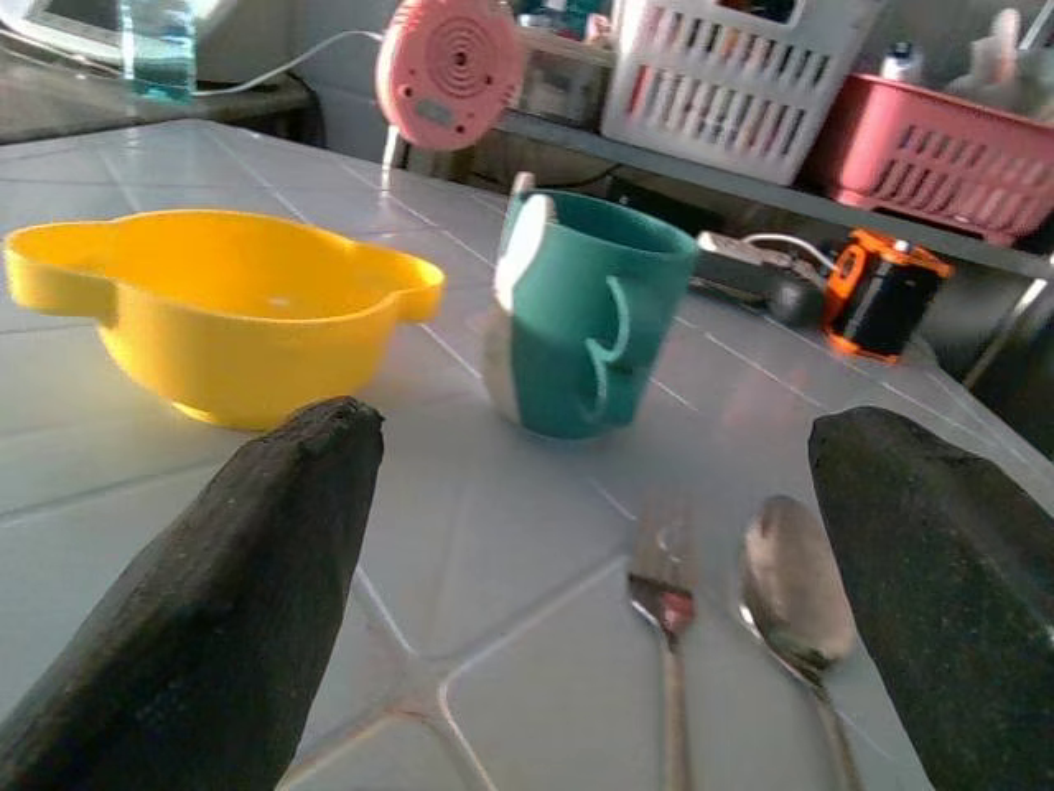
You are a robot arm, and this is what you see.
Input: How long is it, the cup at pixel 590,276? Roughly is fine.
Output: 11cm
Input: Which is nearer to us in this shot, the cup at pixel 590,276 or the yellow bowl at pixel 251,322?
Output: the yellow bowl
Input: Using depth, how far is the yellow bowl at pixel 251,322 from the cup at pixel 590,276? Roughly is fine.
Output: 12cm
